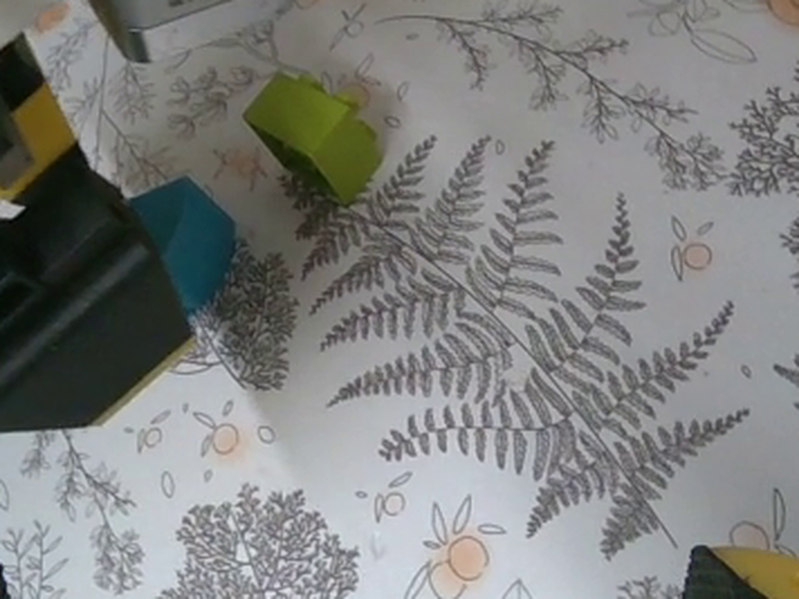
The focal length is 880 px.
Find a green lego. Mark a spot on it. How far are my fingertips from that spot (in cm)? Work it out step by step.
Where the fingertips would meet: pixel (347, 595), depth ≈ 9.3 cm
Green lego: pixel (313, 128), depth ≈ 26.0 cm
Forward = object depth - fingertip depth = 26.0 - 9.3 = 16.7 cm
Right of the fingertips ≈ -0.8 cm
Down from the fingertips ≈ -7.5 cm
Total distance = √(forward² + right² + down²) = √(16.7² + (-0.8)² + (-7.5)²) = 18.3 cm
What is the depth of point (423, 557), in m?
0.227
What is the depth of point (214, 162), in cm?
31.3
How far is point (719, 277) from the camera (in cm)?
22.9
